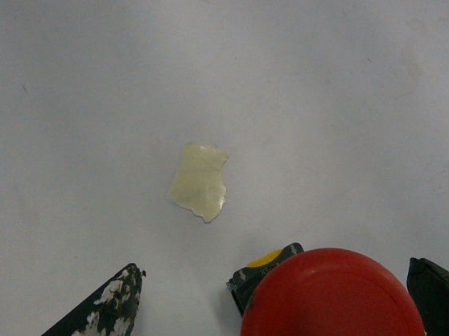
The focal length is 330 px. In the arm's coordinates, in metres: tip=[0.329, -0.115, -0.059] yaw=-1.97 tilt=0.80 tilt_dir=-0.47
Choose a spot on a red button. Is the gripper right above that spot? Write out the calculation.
Red button: at (335, 321)
Where the gripper would land: (277, 271)
Error right in the picture: about 0.007 m
Error up in the picture: about -0.011 m
Picture right, in the arm's axes = (cos(yaw), sin(yaw)) = (cos(-1.97), sin(-1.97)) = (-0.389, -0.921)
Picture up, in the arm's axes = (-sin(yaw), cos(yaw)) = (0.921, -0.389)
Move = error right * picture right + error up * picture up = 0.007 * (-0.389, -0.921) + (-0.011) * (0.921, -0.389) = (-0.013, -0.002) m
Goal = tip + move = (0.329, -0.115) + (-0.013, -0.002) = (0.316, -0.117) m
Distance to move = sqrt((-0.013)^2 + (-0.002)^2) = 0.013 m
Lined up (within 0.02 m)? 0.013 < 0.02, so yes
